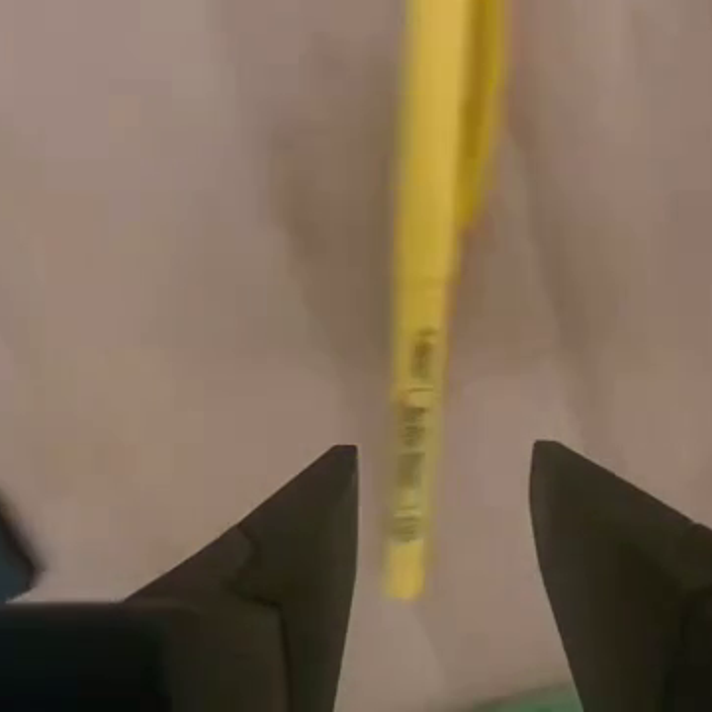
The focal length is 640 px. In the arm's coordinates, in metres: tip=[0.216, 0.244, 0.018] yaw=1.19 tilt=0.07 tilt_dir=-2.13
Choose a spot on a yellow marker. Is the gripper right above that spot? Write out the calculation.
Yellow marker: pixel (426, 277)
Where the gripper would land: (446, 413)
Gap right in the picture ≈ -0.005 m
Gap up in the picture ≈ 0.028 m
Picture right, in the arm's axes = (cos(yaw), sin(yaw)) = (cos(1.19), sin(1.19)) = (0.372, 0.928)
Picture up, in the arm's axes = (-sin(yaw), cos(yaw)) = (-0.928, 0.372)
Move = gap right · picture right + gap up · picture up = -0.005 · (0.372, 0.928) + 0.028 · (-0.928, 0.372) = (-0.028, 0.006) m
Goal = tip + move = (0.216, 0.244) + (-0.028, 0.006) = (0.188, 0.250) m
Length of the move = √((-0.028)² + 0.006²) = 0.029 m
Lined up (within 0.02 m)? 0.029 ≥ 0.02, so no
